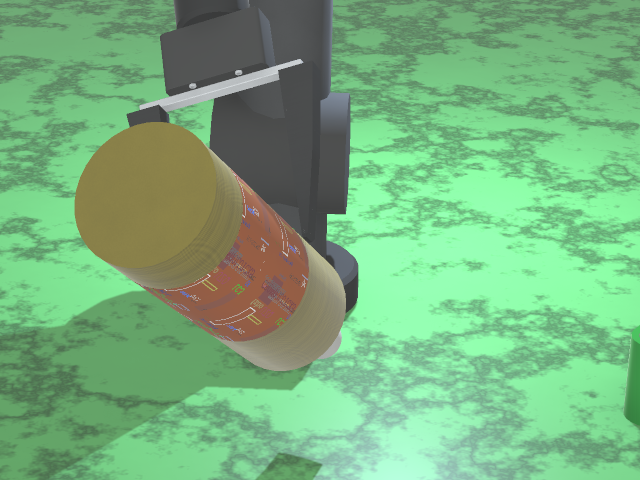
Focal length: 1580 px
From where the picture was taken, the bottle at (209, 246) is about 89 cm away.
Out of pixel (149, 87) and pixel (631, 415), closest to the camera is pixel (631, 415).
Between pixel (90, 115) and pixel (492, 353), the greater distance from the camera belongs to pixel (90, 115).
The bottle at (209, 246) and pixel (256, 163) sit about 40 cm from each other.
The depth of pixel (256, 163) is 128 cm.
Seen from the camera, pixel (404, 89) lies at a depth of 195 cm.
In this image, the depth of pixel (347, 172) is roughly 134 cm.
